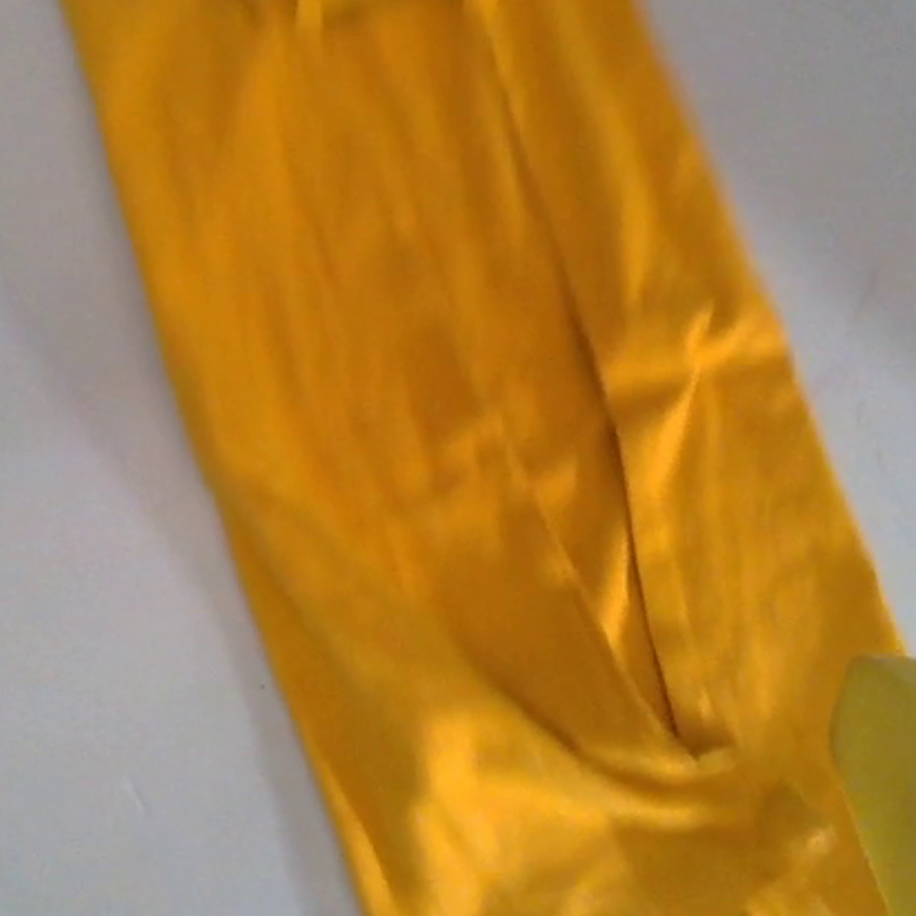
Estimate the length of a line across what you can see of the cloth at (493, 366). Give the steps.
True span ≈ 22.5 cm
Edge pixels: (204, 473), (750, 271)
Span in the image = √((750 - 204)² + (473 - 271)²) = 582 px
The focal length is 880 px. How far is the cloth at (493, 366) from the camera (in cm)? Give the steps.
Distance = focal length · true span / span in the image = 880 · 22.5 / 582 = 34.0 cm
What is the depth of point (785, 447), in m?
0.331
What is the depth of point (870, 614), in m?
0.318
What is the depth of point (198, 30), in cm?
34.8
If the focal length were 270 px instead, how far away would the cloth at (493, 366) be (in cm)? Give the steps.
Distance = focal length · true span / span in the image = 270 · 22.5 / 582 = 10.4 cm
